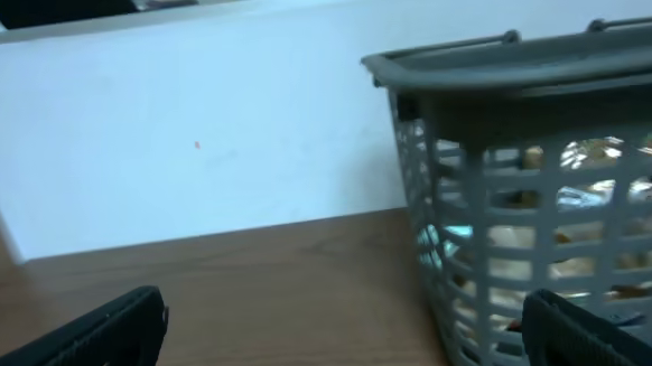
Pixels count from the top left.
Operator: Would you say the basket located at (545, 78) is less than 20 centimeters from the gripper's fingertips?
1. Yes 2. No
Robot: 1. Yes
